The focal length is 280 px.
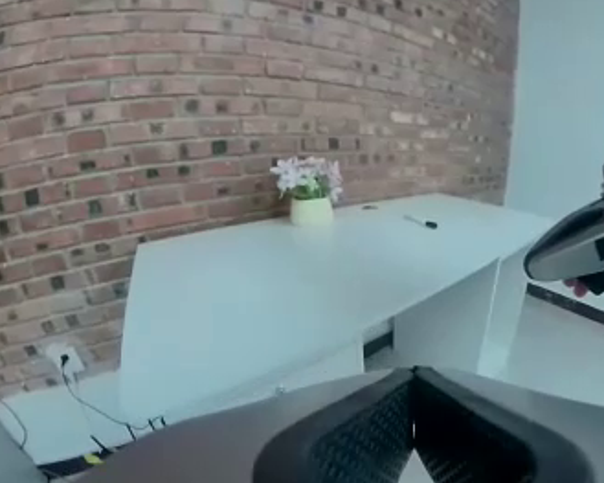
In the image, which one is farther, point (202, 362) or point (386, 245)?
point (386, 245)

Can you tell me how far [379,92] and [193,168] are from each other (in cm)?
71.3

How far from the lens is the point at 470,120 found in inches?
47.83

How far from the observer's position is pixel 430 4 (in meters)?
0.909

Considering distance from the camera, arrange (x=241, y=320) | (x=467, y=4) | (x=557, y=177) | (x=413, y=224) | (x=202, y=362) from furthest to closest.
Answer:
(x=557, y=177)
(x=467, y=4)
(x=413, y=224)
(x=241, y=320)
(x=202, y=362)

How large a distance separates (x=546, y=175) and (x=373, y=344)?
151.4 centimetres

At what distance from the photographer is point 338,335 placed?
376mm

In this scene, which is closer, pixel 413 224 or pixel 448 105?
pixel 413 224

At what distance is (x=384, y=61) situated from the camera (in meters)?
0.938

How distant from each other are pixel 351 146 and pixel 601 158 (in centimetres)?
148.4

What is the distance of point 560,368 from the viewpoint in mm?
891

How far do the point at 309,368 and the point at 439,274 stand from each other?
0.295 meters

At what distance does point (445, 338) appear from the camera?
3.152 feet

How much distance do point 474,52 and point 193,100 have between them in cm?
135.7

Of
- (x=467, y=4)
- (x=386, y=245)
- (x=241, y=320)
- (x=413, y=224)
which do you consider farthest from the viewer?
(x=467, y=4)

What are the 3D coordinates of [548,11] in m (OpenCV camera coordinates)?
(1.378, -1.502, 0.937)

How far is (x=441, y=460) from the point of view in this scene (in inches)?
3.08

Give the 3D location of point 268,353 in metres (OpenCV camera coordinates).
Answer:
(-0.047, 0.143, 0.365)

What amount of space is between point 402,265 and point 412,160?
0.775 meters

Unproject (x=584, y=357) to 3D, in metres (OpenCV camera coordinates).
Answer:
(1.388, 0.667, 0.882)

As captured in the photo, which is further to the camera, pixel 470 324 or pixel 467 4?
pixel 467 4

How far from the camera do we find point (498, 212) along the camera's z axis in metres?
0.881

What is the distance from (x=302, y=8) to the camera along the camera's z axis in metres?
0.776
